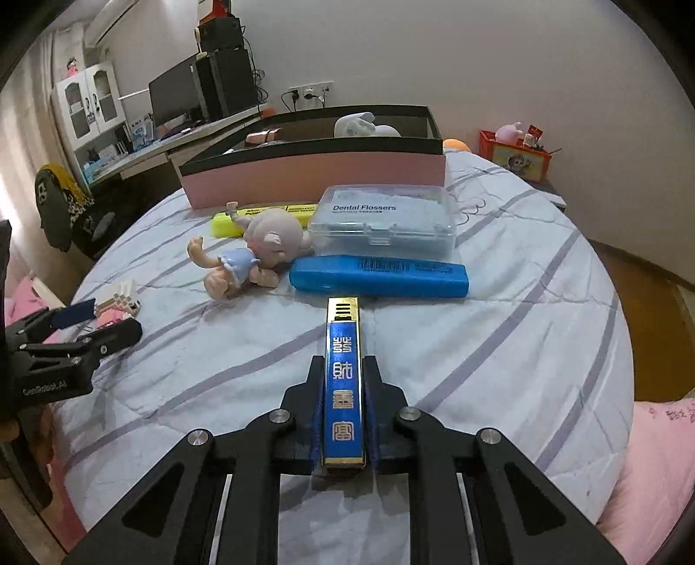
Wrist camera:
- If the smooth vinyl doll were moved to exactly where the glossy blue bar is, would it look smaller in the photo?
- No.
- Rotate this image 180 degrees: would the glossy blue bar then appear lower than the smooth vinyl doll?
- No.
- If this photo were converted to a disparity image with closer points shown lighter, which would be lighter, the smooth vinyl doll or the glossy blue bar?
- The glossy blue bar.
